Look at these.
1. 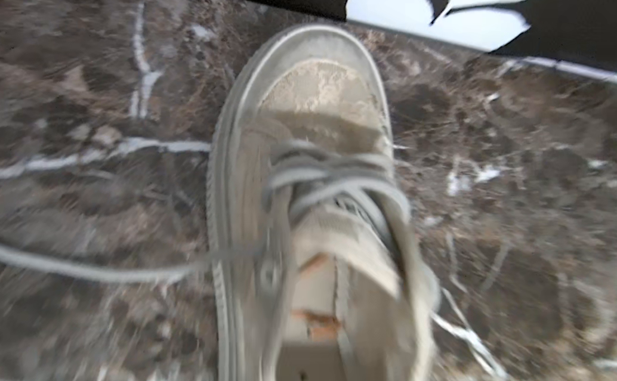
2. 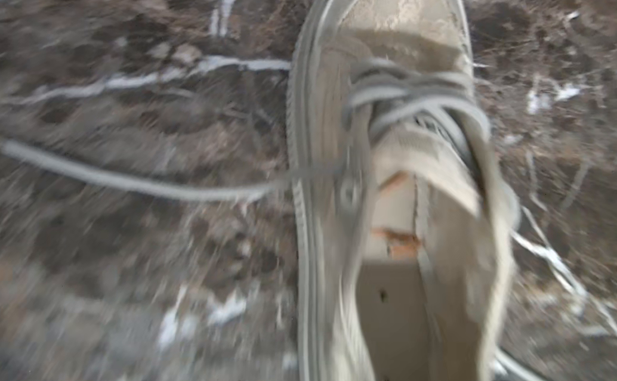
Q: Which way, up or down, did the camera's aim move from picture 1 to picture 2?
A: Down
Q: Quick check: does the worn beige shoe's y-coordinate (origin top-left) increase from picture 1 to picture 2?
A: No
